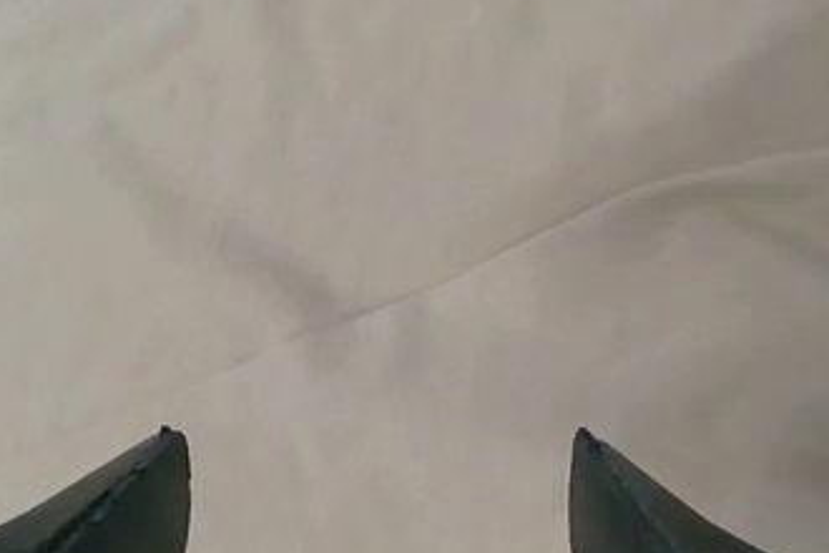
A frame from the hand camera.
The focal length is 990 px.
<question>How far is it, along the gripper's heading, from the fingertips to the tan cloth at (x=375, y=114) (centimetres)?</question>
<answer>12.6 cm</answer>
